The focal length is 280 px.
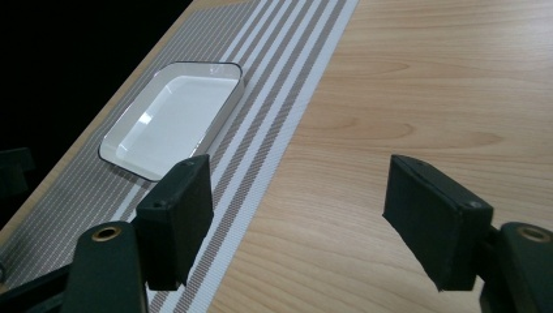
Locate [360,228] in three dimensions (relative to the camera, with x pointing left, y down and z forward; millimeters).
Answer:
(-53, 46, 179)

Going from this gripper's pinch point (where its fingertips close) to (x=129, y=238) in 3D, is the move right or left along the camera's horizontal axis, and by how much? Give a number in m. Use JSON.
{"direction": "left", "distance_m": 0.042}

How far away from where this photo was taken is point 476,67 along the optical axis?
0.208 metres

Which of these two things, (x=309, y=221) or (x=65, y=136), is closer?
(x=309, y=221)

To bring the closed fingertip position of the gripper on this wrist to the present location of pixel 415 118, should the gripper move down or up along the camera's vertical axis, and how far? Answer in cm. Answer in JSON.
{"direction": "up", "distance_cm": 3.4}

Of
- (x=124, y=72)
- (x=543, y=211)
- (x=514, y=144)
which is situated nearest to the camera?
(x=543, y=211)

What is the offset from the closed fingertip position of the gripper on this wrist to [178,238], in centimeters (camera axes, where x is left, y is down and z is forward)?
(3.4, 1.4, -4.1)

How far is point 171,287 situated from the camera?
7.4cm

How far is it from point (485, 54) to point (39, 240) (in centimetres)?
45.5

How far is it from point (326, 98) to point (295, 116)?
0.032 m

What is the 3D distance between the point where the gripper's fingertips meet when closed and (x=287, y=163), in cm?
11.6

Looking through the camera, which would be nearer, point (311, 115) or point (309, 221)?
point (309, 221)

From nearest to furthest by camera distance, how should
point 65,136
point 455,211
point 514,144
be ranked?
point 455,211, point 514,144, point 65,136

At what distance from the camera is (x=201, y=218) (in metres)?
0.090

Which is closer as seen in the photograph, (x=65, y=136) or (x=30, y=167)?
(x=30, y=167)

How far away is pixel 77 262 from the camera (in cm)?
5.6

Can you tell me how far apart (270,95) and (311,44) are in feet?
0.245

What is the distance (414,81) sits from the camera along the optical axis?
0.732 feet

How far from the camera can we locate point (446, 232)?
70 mm

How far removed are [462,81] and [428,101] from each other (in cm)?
2.8

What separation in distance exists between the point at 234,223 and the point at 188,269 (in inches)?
5.51

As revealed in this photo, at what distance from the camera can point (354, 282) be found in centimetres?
16.4

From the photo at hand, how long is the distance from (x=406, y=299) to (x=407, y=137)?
0.105 meters

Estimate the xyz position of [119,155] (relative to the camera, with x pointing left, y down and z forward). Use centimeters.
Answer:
(18.0, 0.0, 32.5)

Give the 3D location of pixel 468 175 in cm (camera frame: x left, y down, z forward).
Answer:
(-11.7, 1.2, 17.0)

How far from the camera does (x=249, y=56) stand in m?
0.334

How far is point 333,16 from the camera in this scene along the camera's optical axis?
0.313 meters
